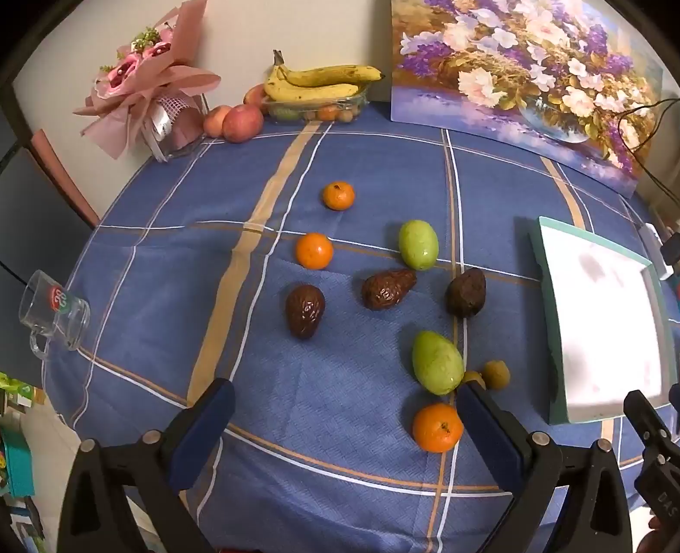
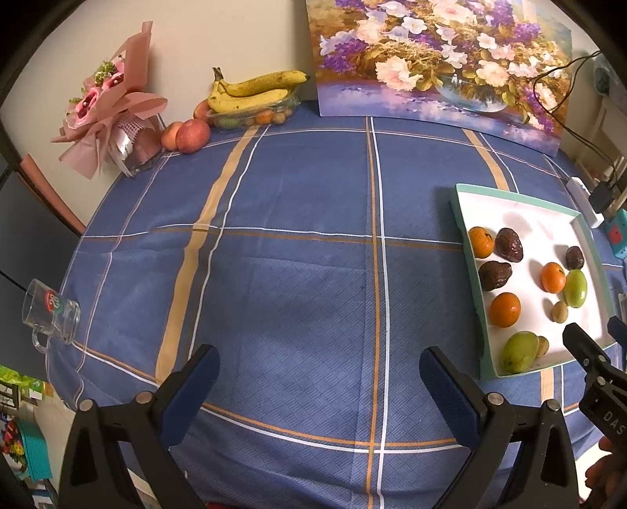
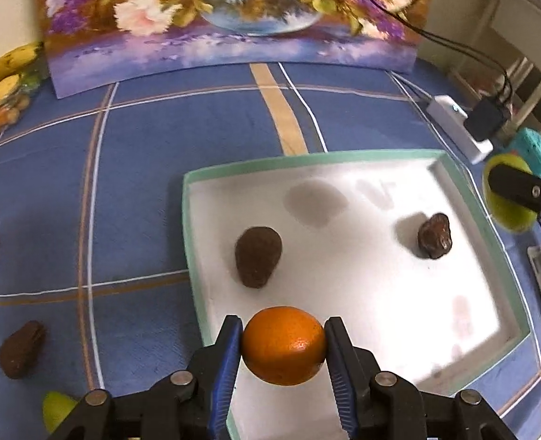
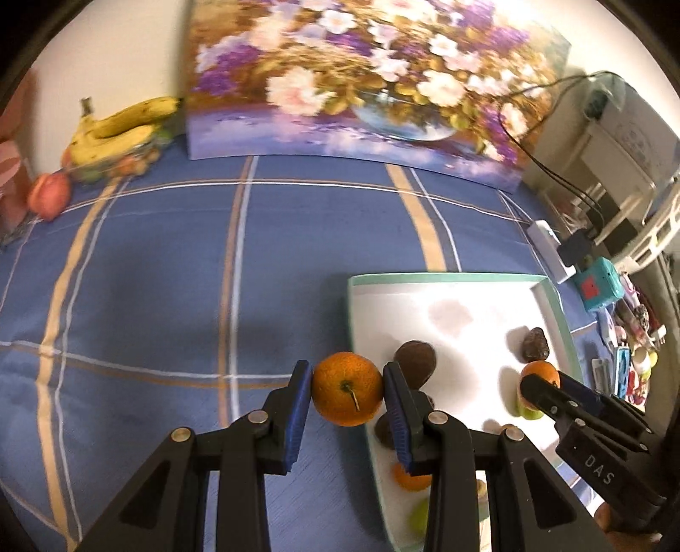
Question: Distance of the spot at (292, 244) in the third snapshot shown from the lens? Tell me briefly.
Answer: The spot at (292, 244) in the third snapshot shown sits about 238 mm away.

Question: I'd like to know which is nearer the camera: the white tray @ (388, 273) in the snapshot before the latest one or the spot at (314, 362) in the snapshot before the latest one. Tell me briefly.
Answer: The spot at (314, 362) in the snapshot before the latest one sits closer.

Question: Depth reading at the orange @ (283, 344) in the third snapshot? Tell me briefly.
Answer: Somewhere near 97 mm.

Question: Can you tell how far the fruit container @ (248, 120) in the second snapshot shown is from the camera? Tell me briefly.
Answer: Around 402 mm.

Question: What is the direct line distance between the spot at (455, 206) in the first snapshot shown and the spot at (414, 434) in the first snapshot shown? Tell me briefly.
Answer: I'd say 254 mm.

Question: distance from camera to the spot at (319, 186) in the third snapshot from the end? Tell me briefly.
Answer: It's roughly 303 mm from the lens.

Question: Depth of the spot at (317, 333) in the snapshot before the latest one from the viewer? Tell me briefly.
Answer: 102 mm or so.

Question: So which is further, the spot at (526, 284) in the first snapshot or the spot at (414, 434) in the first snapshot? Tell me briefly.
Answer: Farther: the spot at (526, 284) in the first snapshot

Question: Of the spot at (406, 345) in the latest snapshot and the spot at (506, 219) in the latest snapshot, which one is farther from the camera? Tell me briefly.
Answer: The spot at (506, 219) in the latest snapshot, I'd say.

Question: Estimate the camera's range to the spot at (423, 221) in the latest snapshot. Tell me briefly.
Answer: About 300 mm.

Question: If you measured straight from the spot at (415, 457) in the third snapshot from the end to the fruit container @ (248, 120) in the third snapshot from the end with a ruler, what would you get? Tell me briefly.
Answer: Close to 584 mm.

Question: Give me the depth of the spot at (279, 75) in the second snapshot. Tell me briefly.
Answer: The camera is 336 mm from the spot at (279, 75) in the second snapshot.

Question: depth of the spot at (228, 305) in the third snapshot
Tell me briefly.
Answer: Estimated at 206 mm.

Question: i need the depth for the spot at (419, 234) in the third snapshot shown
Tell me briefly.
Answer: I'd say 243 mm.

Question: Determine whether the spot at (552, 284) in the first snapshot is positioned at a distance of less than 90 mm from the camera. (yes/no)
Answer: no

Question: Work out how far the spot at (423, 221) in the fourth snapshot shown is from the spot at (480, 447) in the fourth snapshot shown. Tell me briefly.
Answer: About 282 mm apart.

